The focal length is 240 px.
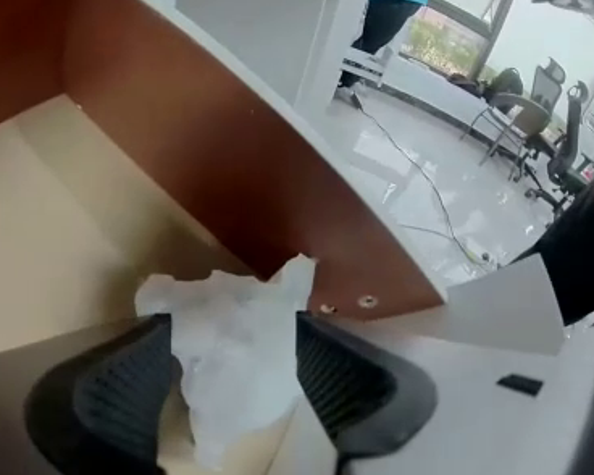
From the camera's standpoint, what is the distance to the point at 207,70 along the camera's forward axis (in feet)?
0.280

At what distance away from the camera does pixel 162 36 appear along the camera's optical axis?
0.076 metres

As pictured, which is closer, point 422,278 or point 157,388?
point 157,388

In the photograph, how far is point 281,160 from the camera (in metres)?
0.109

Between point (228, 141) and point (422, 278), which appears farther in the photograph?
point (422, 278)

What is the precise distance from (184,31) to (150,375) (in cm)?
14.2

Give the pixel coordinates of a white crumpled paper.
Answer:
[236, 343]

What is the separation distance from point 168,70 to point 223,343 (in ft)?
0.437

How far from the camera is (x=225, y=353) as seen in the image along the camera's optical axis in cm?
10.8

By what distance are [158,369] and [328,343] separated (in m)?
0.065

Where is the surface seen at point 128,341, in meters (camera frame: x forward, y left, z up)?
(0.062, 0.049, -0.034)

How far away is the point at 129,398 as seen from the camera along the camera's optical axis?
0.203 ft

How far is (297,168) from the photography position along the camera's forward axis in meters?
0.109

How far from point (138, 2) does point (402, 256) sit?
0.591 ft

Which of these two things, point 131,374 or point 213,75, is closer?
point 131,374

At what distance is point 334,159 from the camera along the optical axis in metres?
0.104

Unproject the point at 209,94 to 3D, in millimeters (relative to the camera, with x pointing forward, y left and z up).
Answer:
(94, 38, 65)

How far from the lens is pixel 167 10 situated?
0.070 metres
